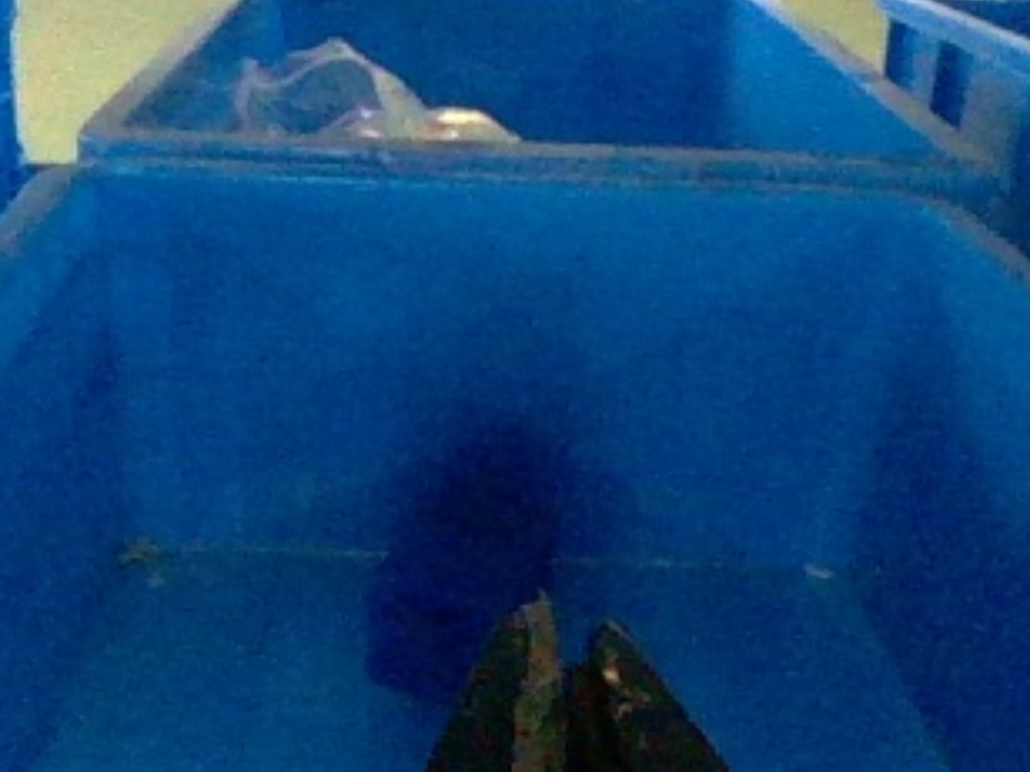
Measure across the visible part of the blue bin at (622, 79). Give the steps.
Actual size ≈ 33.8 cm
Edge pixels: (159, 58), (894, 92)
Size in the image = √((894 − 159)² + (92 − 58)²) = 736 px
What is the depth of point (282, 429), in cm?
51.6
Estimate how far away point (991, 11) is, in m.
0.91
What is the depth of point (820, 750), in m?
0.44
